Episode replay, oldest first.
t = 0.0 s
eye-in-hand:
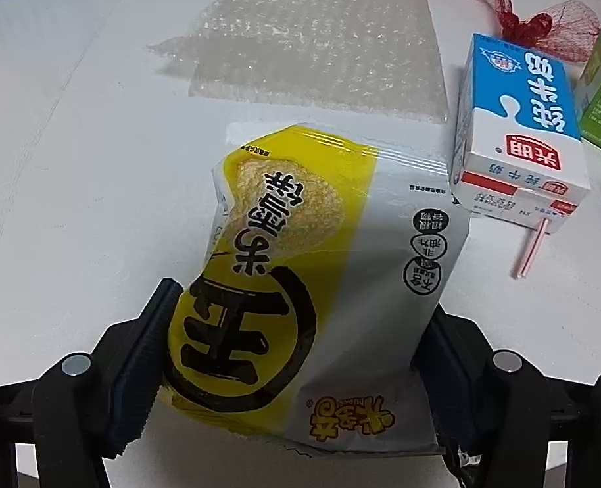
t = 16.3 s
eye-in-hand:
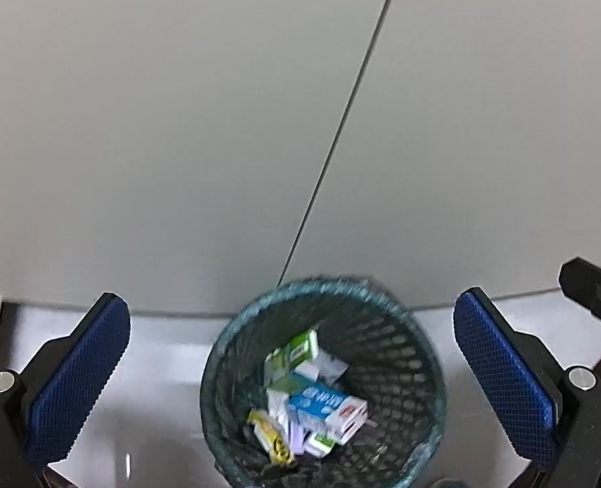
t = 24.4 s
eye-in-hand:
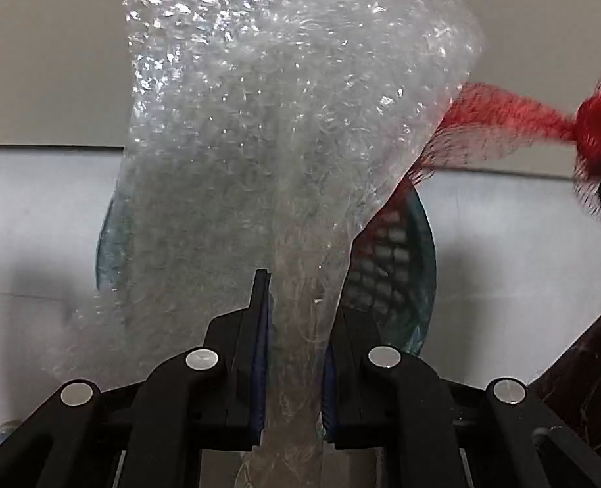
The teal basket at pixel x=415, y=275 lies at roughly 0.37 m from the camera.
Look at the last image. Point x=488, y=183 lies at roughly 0.69 m from the camera.
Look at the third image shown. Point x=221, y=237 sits 0.13 m from the camera.
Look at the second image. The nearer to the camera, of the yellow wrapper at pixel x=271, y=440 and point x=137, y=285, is point x=137, y=285.
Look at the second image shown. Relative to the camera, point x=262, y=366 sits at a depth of 0.64 m.
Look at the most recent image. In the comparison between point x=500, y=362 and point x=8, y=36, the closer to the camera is point x=8, y=36.
